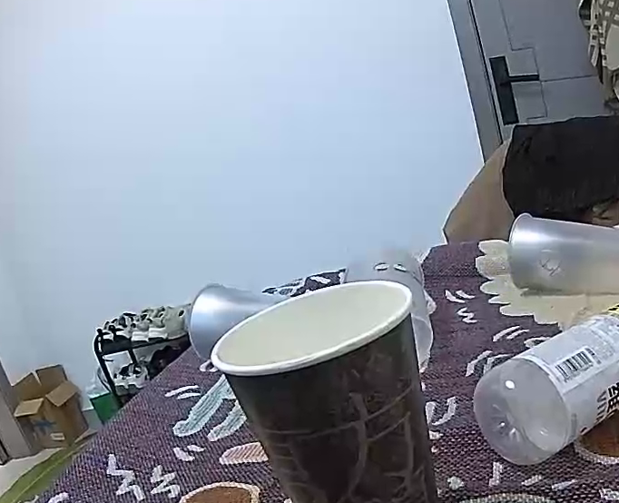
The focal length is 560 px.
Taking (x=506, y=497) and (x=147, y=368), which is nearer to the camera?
(x=506, y=497)

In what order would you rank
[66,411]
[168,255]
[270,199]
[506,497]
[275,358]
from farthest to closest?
1. [66,411]
2. [168,255]
3. [270,199]
4. [506,497]
5. [275,358]

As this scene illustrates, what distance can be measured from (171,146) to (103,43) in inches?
22.62

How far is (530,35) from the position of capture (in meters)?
1.702

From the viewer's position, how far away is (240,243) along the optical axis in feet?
7.181

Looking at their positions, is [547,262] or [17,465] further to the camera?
[17,465]

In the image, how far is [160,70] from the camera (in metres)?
2.098

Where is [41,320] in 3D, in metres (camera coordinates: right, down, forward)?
(-1.367, 0.270, 2.587)

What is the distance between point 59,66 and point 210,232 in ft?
3.483

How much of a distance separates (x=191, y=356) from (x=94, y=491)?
26.2 cm

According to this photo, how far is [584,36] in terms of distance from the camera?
5.390 ft

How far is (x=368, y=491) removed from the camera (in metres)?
0.212

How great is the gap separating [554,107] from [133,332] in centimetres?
178.9

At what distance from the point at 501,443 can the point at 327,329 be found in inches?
5.47

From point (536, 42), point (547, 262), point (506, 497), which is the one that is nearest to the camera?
point (506, 497)

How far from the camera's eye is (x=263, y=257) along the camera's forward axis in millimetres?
2177

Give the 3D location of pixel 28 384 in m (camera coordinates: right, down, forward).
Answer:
(-1.550, 0.614, 2.703)

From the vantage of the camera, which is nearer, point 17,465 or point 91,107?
point 91,107

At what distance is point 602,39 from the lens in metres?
1.522

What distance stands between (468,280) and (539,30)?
142.4cm

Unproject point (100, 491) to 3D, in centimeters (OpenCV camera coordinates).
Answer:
(-17.7, 18.1, 40.0)

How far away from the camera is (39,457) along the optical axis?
257.9 cm

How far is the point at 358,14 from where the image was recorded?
185.7 centimetres
